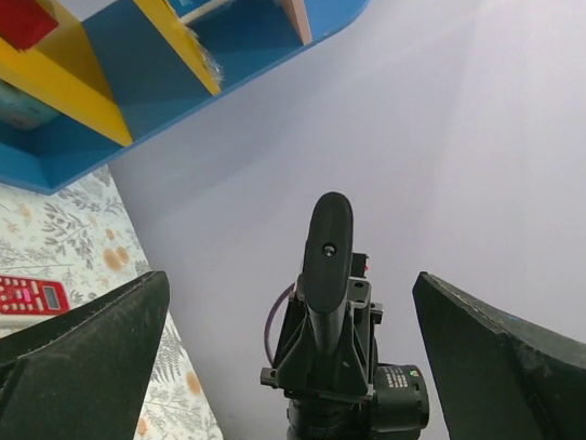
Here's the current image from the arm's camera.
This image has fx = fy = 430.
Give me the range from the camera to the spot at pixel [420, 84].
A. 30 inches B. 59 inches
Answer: A. 30 inches
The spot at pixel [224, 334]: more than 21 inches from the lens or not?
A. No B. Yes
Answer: B. Yes
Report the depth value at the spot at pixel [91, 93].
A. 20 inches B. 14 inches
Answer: A. 20 inches
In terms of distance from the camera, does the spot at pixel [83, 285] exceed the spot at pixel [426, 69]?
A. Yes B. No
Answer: B. No
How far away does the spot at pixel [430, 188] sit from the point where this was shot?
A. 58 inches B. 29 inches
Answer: B. 29 inches
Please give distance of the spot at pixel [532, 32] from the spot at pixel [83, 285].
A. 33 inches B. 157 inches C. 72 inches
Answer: A. 33 inches
